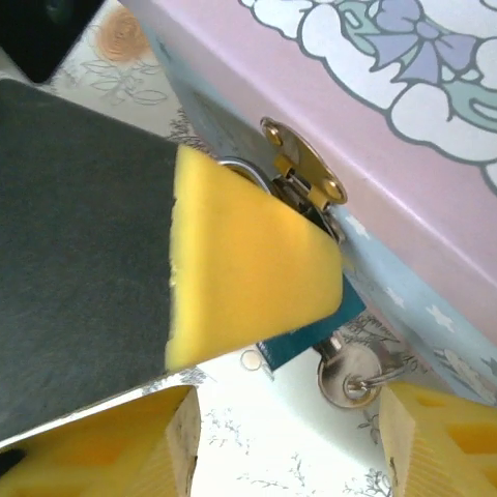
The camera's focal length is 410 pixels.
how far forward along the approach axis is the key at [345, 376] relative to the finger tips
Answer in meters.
0.043 m forward.
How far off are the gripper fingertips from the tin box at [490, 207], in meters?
Estimated at 0.061 m.
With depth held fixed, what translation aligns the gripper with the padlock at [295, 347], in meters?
Adjust 0.001 m to the right and 0.017 m up.
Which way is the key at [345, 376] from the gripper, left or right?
The key at [345, 376]? right.
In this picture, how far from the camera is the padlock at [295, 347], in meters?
I'd estimate 0.085 m.
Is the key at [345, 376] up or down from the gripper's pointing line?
In gripper coordinates, pointing straight at the key at [345, 376] requires the gripper to move down.
